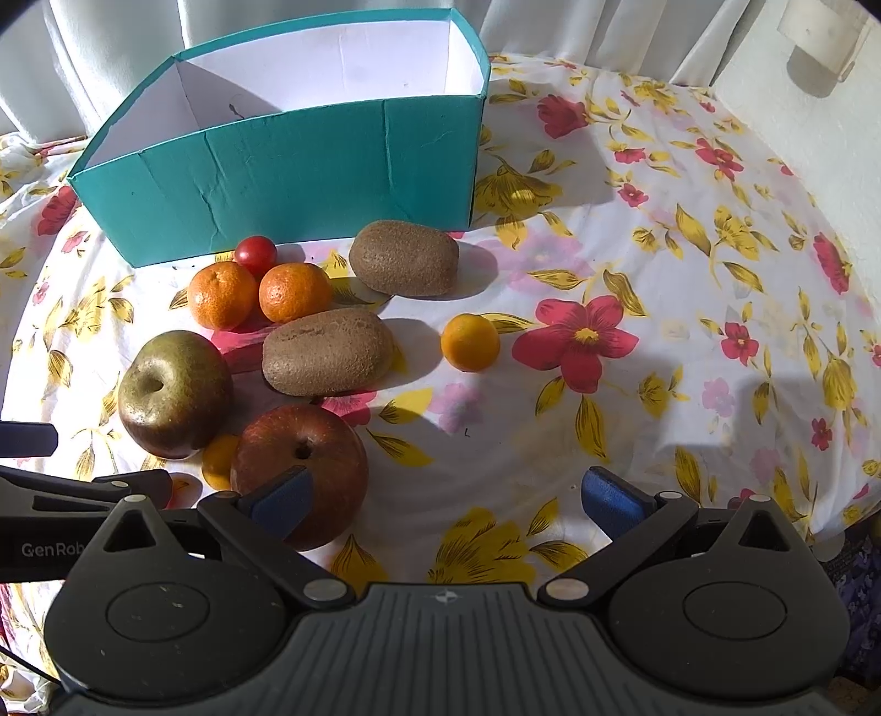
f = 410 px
**To drag the small orange fruit at 469,339 away from the red apple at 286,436, should I pull it rightward in the picture?**
yes

**Swinging the camera left or right would put the red apple closer to the centre of view. Which is it?**
left

